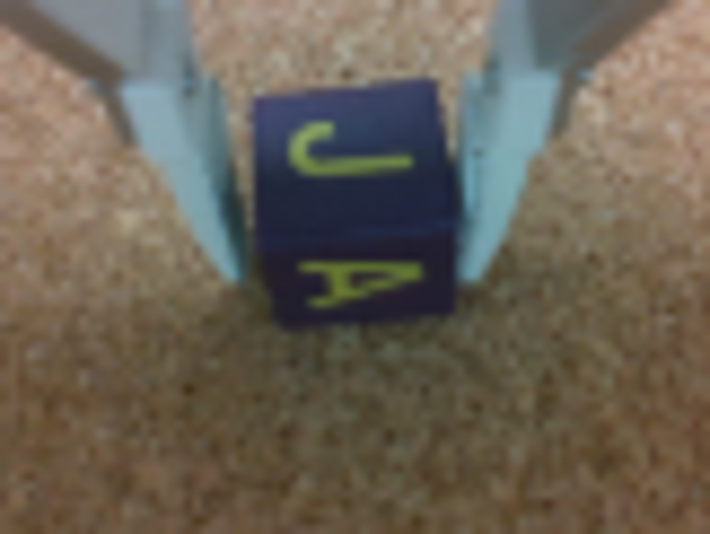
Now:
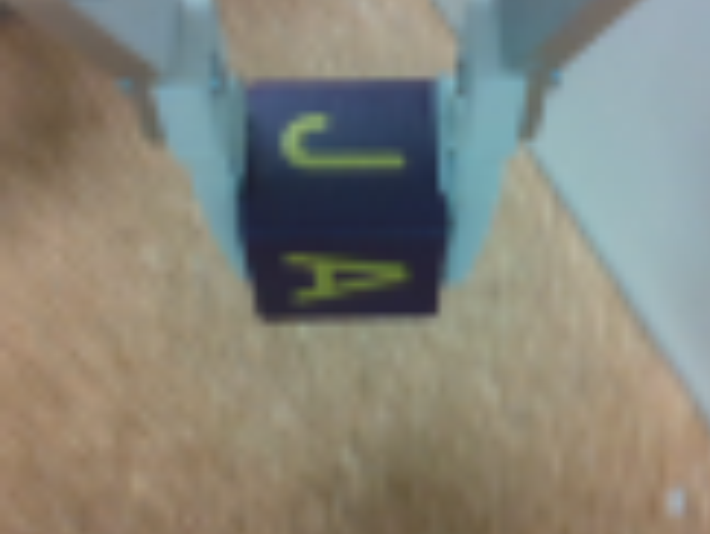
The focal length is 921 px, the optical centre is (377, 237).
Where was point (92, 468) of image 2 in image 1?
[74, 213]
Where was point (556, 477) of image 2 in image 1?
[696, 218]
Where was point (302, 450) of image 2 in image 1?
hidden
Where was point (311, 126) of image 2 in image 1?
moved
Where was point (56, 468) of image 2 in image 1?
[29, 213]
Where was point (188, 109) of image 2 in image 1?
moved
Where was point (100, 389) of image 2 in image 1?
[87, 124]
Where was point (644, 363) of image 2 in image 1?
out of view
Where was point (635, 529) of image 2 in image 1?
out of view
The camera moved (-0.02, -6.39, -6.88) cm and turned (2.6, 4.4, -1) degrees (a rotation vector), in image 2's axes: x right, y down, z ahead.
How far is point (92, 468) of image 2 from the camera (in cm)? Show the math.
Same point in image 1: (74, 213)
Lens distortion: small
Corrected for the turn = (74, 213) rotated by (-2.6, -4.4, 1) degrees = (-6, 249)
Shift in y = 249 − 468 = -219 px
Pixels from centre = 249 − 237 = 12 px
Depth = (focal length × move down − pixels from centre × move ahead) / shift = (921 × (-6.39) − 12 × (-6.88)) / (-219) = (-5885.19 − (-82.56)) / (-219) = -5802.63 / (-219) = 26.5 cm
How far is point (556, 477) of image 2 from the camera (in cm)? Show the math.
Same point in image 1: (696, 218)
Lens distortion: small
Corrected for the turn = (696, 218) rotated by (-2.6, -4.4, 1) degrees = (619, 265)
Shift in y = 265 − 477 = -212 px
Pixels from centre = 265 − 237 = 28 px
Depth = (focal length × move down − pixels from centre × move ahead) / shift = (921 × (-6.39) − 28 × (-6.88)) / (-212) = (-5885.19 − (-192.64)) / (-212) = -5692.55 / (-212) = 26.9 cm
